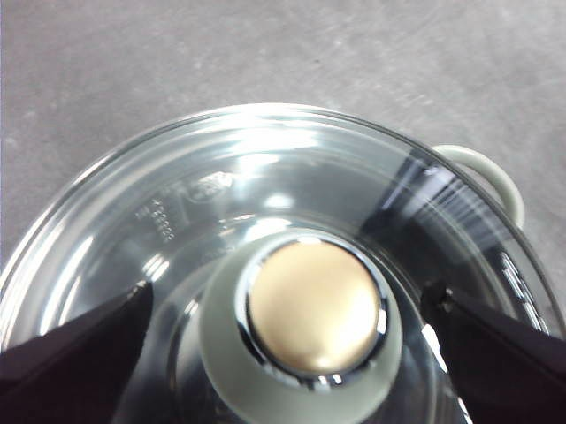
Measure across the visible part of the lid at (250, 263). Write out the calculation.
Real span: about 24.7 cm
Edges: (9, 263), (537, 264)
Span in pixels = sqrt((537 - 9)^2 + (264 - 263)^2) = 528 px
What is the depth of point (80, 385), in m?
0.093
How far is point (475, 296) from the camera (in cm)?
21.4
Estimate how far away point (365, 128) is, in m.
0.228
